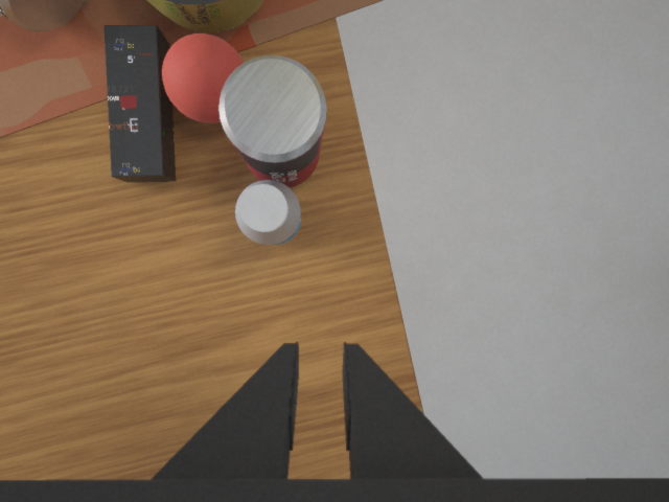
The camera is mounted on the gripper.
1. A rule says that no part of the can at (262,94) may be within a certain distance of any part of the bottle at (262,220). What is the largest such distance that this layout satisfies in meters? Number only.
0.005
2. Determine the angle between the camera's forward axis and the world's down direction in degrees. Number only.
5
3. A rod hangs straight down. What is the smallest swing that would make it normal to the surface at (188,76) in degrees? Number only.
22
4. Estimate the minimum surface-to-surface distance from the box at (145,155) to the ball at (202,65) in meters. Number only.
0.005
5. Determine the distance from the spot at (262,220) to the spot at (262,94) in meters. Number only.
0.076
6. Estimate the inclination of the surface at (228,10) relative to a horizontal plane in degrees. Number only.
83
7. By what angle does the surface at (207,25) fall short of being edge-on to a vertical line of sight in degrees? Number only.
12
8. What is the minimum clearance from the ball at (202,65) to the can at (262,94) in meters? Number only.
0.011
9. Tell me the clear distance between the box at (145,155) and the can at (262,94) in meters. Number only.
0.062
